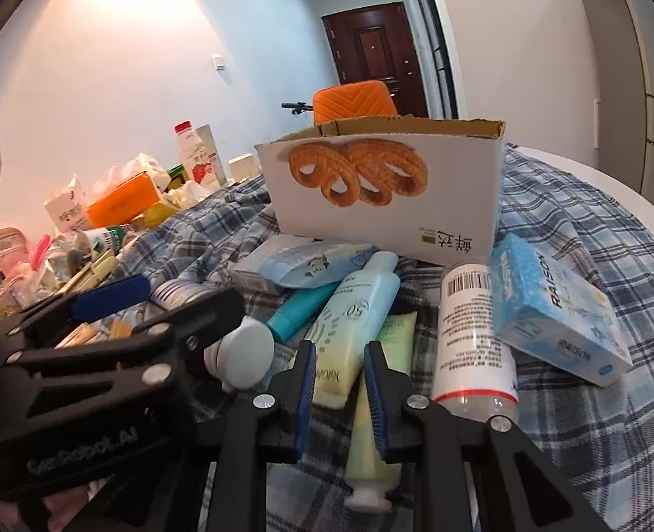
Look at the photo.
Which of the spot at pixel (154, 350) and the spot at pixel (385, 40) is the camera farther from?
The spot at pixel (385, 40) is more distant.
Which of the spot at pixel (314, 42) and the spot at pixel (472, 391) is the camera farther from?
The spot at pixel (314, 42) is more distant.
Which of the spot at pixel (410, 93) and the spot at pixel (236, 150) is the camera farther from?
The spot at pixel (410, 93) is more distant.
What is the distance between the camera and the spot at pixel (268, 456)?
0.06 meters, roughly.
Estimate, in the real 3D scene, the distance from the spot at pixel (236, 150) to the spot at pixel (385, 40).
3.25 meters or so.
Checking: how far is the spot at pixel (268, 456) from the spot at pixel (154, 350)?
I'd say 0.04 meters.
